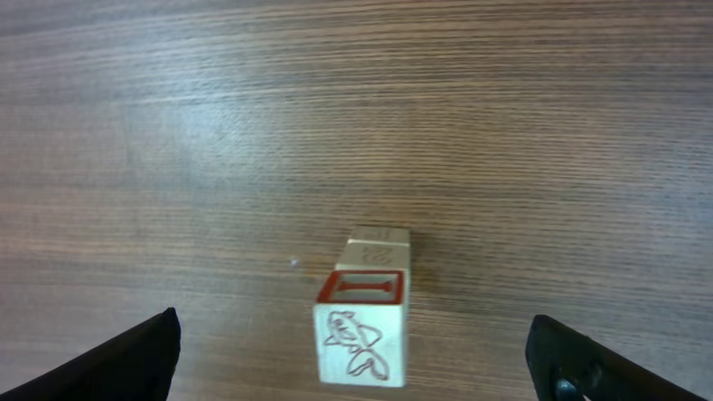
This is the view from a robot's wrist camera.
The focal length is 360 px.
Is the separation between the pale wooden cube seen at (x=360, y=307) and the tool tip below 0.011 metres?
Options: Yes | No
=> No
